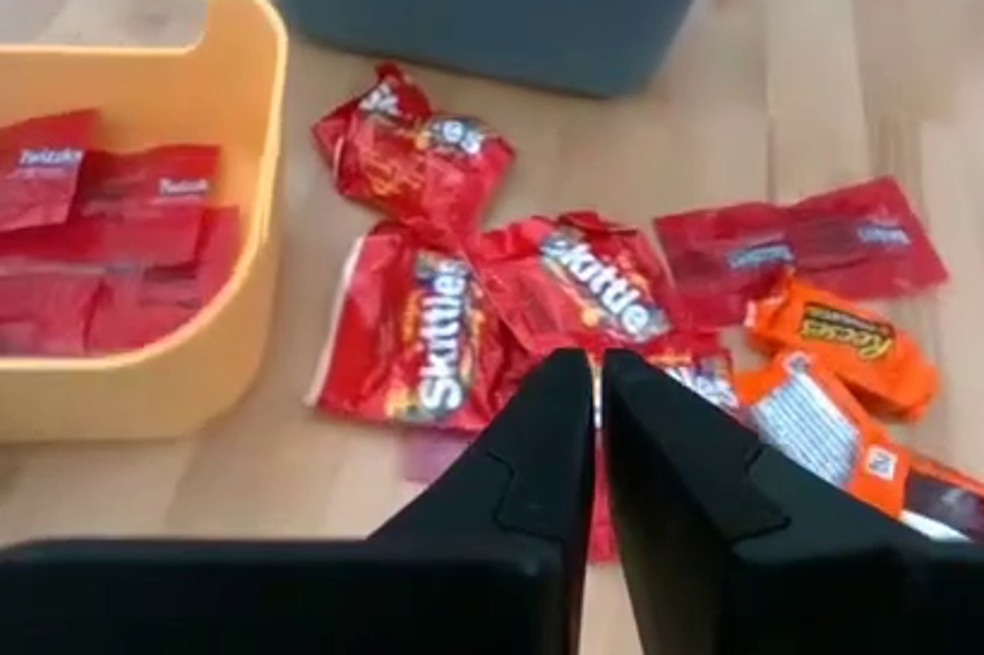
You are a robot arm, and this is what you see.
Q: In a list sorted by increasing x-coordinate, would an object exactly at the image centre come before or after the orange packet at x=802, y=317?
A: Before.
Q: Fill the blank with right or left so the sentence is incorrect for the camera view: 'The gripper is not to the ___ of the orange packet at x=802, y=317.'
A: Left.
